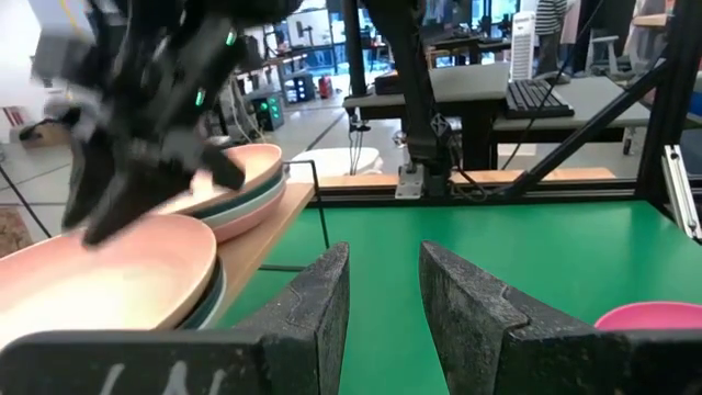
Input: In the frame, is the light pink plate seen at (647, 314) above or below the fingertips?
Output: below
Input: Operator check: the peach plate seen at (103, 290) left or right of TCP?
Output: left
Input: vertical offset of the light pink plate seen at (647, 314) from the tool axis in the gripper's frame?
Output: down 18.9 cm
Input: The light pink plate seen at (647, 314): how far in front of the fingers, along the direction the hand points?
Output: ~21.8 cm
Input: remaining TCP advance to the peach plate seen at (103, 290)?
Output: ~13.0 cm
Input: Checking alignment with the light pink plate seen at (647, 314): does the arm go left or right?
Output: right
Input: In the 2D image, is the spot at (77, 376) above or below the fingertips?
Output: below
